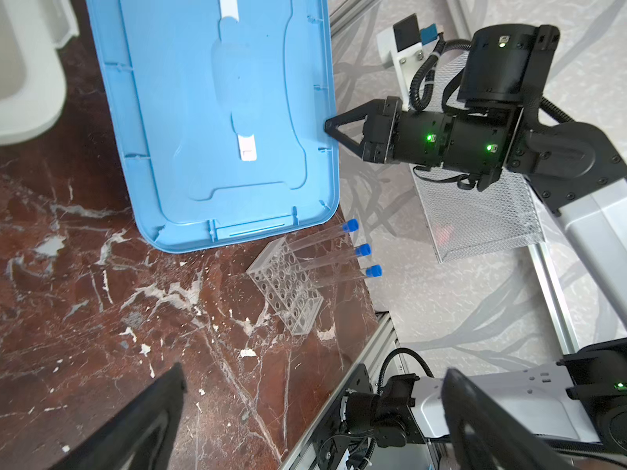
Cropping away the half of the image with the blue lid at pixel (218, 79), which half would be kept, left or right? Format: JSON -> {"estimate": "right"}
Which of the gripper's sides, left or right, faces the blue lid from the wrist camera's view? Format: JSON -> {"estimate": "left"}
